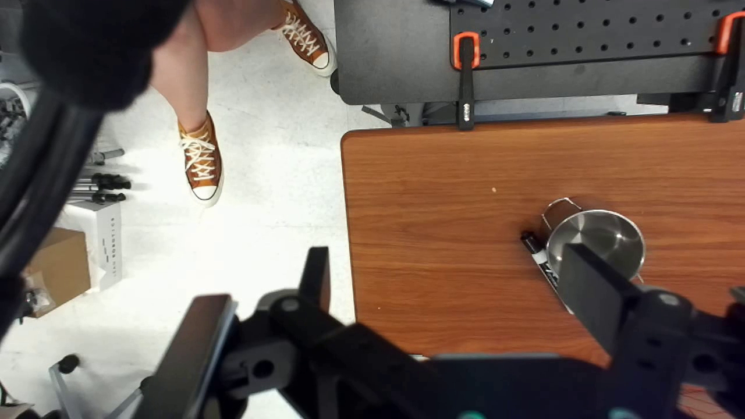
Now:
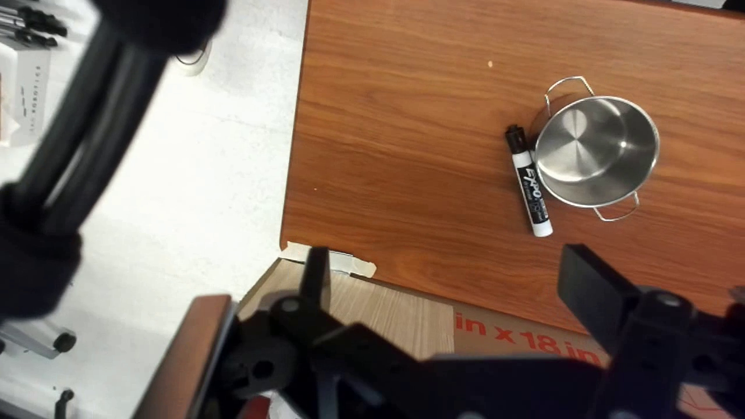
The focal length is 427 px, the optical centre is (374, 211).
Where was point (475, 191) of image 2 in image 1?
[509, 286]
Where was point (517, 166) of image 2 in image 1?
[537, 262]
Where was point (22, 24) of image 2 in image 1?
[96, 188]
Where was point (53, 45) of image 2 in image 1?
[123, 198]
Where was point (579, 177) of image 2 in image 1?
hidden
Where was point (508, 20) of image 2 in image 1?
[499, 157]
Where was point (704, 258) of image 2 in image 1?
[721, 303]
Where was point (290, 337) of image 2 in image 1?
on the gripper
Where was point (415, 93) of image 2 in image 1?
[440, 221]
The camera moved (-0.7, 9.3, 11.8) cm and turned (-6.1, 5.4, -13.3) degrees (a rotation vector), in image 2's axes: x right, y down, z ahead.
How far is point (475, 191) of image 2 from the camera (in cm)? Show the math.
Same point in image 1: (509, 286)
Lens distortion: small
Without the rotation = (509, 286) rotated by (6.1, -5.4, 13.3) degrees = (450, 262)
Parallax in y = 262 − 191 = 71 px
Pixels from centre = 262 − 211 = 51 px
Depth = (focal length × move down − pixels from centre × move ahead) ÷ parallax = (427 × 9.3 − 51 × 11.8) ÷ 71 = (3971.1 − 601.8) ÷ 71 = 3369.3 ÷ 71 = 47.5 cm
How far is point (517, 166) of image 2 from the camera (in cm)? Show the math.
Same point in image 1: (537, 262)
Lens distortion: small
Without the rotation = (537, 262) rotated by (6.1, -5.4, 13.3) degrees = (481, 246)
Parallax in y = 246 − 166 = 80 px
Pixels from centre = 246 − 211 = 35 px
Depth = (focal length × move down − pixels from centre × move ahead) ÷ parallax = (427 × 9.3 − 35 × 11.8) ÷ 80 = (3971.1 − 413) ÷ 80 = 3558.1 ÷ 80 = 44.5 cm
